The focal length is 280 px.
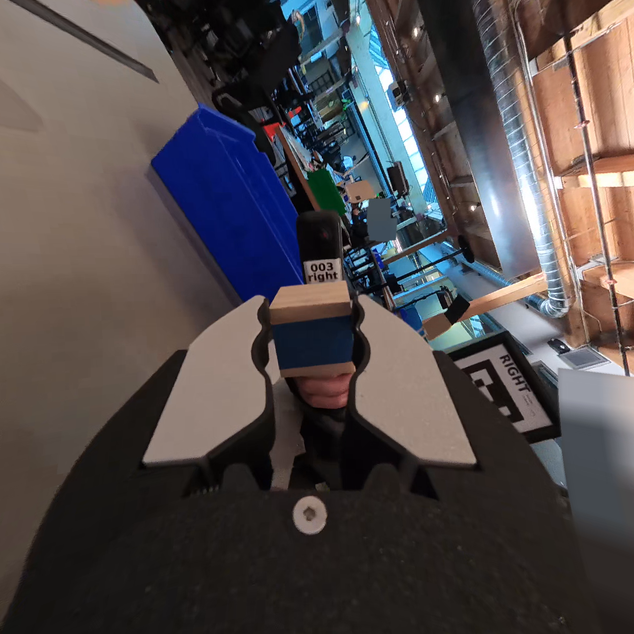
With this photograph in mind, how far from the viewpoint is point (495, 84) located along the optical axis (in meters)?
2.945

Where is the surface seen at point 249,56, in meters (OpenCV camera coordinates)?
(-0.791, -2.997, 3.265)

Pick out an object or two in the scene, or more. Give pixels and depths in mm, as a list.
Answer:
- blue bin (229,205): 371 mm
- wooden cube (312,335): 138 mm

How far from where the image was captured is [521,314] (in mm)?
4896

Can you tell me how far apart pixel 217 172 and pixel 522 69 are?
398.7cm

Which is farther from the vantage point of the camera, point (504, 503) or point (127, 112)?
point (127, 112)

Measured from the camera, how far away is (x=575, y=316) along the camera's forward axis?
395.2cm

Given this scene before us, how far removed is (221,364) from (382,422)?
0.164ft

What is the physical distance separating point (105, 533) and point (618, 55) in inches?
170.34

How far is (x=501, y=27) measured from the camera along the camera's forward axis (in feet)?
8.880

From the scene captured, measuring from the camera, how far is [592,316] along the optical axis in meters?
3.976

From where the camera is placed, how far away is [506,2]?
2.680 m

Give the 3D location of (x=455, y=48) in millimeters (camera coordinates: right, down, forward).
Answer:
(1522, -2956, 3155)

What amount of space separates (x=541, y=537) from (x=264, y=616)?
0.048 meters

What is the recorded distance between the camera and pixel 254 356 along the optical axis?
9.0 centimetres

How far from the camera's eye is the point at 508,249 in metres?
4.087

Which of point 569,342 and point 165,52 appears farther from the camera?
point 569,342

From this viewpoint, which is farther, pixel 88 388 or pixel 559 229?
pixel 559 229
